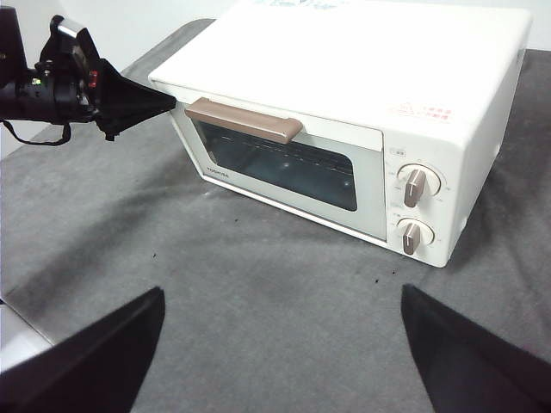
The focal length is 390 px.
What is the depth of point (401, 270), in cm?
44.8
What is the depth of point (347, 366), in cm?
39.4
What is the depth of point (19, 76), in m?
0.396
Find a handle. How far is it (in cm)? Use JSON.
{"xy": [276, 129], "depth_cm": 36.2}
